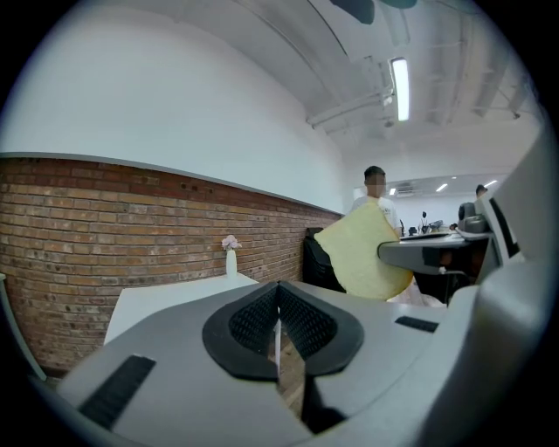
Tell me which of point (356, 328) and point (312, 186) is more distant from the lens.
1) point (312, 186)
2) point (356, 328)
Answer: 1
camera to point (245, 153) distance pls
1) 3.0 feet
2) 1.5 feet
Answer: 1
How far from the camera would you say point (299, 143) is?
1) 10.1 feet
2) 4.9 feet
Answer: 2
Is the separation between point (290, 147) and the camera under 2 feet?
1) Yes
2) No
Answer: 2
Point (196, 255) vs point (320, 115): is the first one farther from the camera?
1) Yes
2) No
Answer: 2
